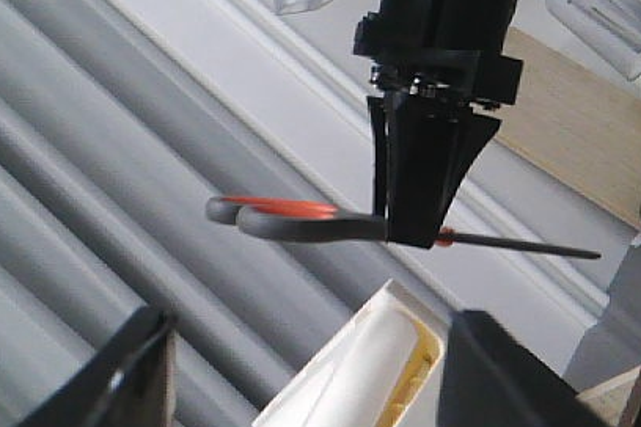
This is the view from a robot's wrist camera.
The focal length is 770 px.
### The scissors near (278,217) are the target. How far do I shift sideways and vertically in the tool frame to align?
left: 0.009 metres; down: 0.060 metres

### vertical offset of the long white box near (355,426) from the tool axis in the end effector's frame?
down: 0.190 metres

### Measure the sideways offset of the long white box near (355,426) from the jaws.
right: 0.026 metres

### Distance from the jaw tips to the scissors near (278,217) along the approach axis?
about 0.172 metres

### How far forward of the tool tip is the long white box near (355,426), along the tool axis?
about 0.208 metres

